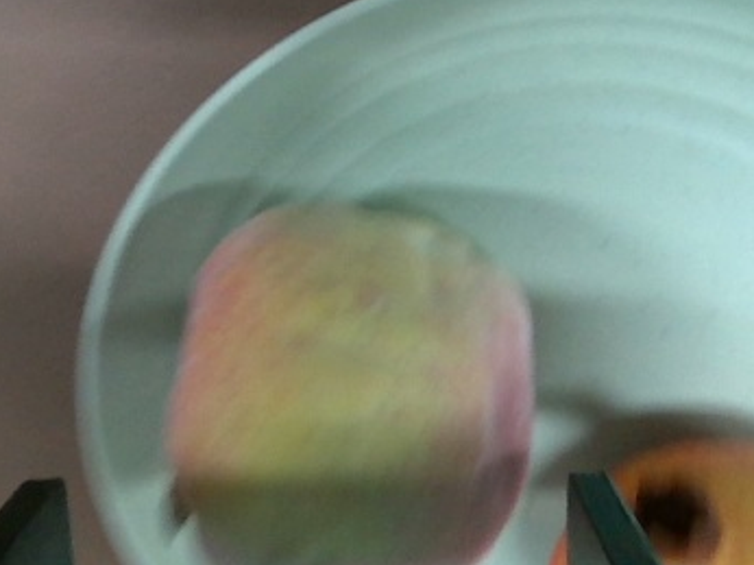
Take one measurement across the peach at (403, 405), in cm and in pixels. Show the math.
True size ≈ 6.9 cm
Edges: (174, 385), (530, 417)
Size in the image = √((530 - 174)² + (417 - 385)²) = 357 px
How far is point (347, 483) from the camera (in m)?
0.145
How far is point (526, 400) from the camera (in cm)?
16.9
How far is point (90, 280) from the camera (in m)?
0.220
